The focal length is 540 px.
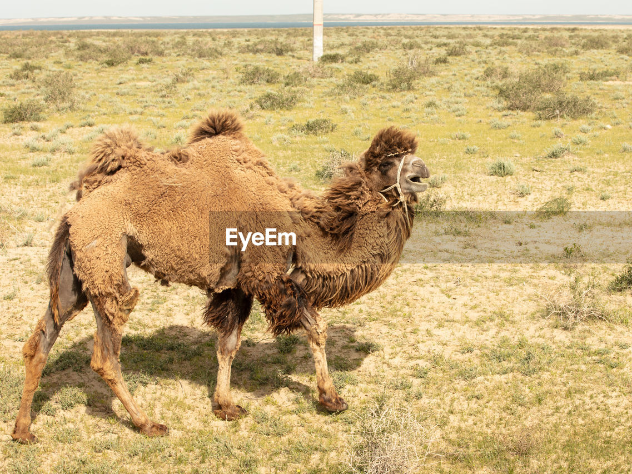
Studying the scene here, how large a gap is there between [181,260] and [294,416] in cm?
187

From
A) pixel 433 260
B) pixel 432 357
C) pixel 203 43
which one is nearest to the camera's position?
pixel 432 357

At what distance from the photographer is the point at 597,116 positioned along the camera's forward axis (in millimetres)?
20208

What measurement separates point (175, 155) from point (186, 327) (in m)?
2.81

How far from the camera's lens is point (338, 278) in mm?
4707

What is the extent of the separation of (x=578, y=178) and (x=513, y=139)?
15.2 ft

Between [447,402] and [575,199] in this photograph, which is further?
[575,199]

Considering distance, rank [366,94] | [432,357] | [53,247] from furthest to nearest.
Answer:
[366,94] > [432,357] > [53,247]

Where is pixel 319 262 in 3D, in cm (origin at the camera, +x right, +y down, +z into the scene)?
(3, 22, 468)

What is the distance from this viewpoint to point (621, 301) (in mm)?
7217

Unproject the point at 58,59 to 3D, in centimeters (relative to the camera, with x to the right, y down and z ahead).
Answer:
(-1782, -1229, 3749)

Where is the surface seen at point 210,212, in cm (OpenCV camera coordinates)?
(-90, -21, 464)

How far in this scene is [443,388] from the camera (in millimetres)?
5544

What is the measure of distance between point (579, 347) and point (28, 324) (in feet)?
21.8

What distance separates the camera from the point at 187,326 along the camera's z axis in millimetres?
6995

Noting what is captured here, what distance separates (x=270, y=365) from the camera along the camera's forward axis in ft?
20.0

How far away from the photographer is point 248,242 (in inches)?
182

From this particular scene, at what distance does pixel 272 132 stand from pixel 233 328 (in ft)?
45.1

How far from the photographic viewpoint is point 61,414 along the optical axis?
5.16m

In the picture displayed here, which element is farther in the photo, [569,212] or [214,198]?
[569,212]

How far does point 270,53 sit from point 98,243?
1618 inches

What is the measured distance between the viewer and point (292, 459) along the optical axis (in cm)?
459
